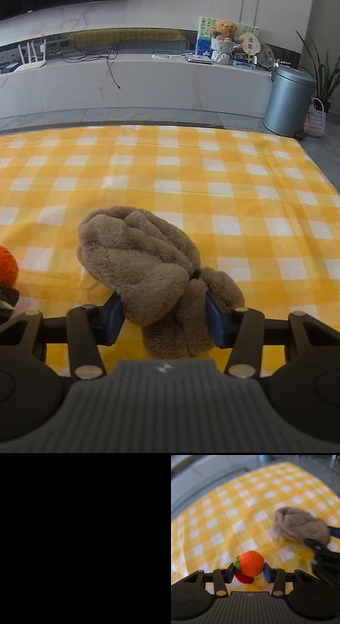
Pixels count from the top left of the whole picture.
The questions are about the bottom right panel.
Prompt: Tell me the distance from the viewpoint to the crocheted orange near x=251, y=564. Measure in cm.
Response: 11.6

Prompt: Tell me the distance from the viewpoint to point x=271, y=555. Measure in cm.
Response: 18.7

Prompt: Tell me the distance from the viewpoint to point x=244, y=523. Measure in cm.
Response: 21.5

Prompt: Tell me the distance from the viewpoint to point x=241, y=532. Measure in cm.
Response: 20.8

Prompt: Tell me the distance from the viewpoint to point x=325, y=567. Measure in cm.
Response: 8.1

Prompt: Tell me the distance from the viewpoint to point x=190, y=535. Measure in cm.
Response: 22.2

